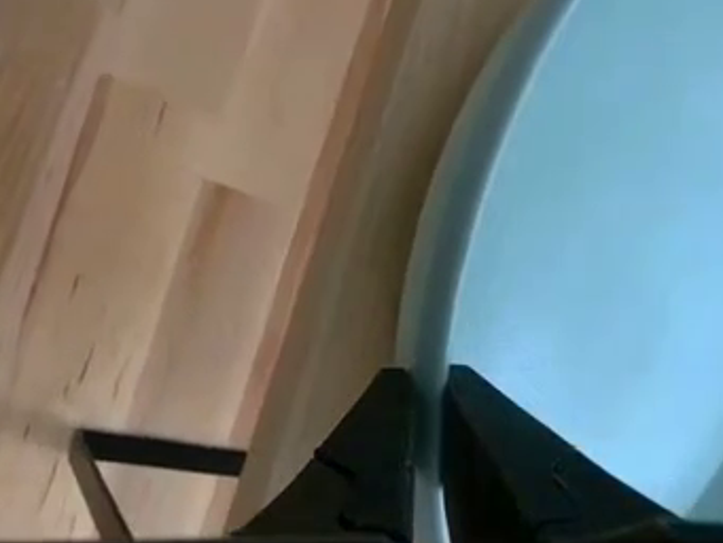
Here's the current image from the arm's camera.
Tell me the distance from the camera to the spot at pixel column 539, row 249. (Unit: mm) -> 145
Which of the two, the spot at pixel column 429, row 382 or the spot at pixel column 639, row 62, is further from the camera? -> spot at pixel column 639, row 62
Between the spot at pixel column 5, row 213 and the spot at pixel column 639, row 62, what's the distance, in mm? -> 200
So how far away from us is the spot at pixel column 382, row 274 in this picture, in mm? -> 134
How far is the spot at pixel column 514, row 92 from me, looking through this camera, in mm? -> 104
